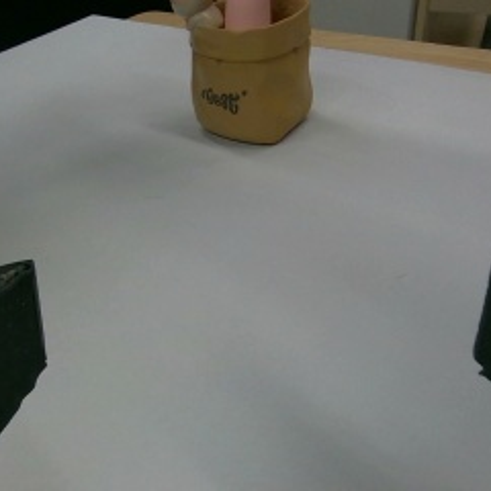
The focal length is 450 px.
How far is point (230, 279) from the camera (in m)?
0.215
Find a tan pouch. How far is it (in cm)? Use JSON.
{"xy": [250, 64], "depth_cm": 26.7}
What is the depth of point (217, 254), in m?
0.229
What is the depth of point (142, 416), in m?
0.169
